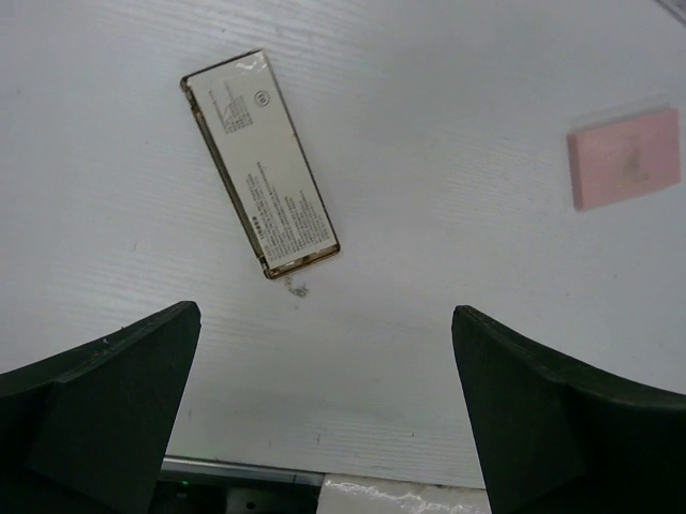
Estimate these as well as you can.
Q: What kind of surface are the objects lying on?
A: A flat white surface
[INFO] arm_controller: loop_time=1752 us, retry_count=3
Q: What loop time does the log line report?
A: The log line reports a loop time of 1752 us.
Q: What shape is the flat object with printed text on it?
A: A long rectangle
Q: How far from the camera would you say the spot @ (259, 163) is? No need to be exact. Say it as you would aloud.
A: Two hundred forty-eight millimetres.
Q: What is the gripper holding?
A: Nothing
Q: How far is the pink square compact @ (624, 157) from where the picture was taken? No need to be exact. Say it as you would aloud.
A: Two hundred seventy-eight millimetres.
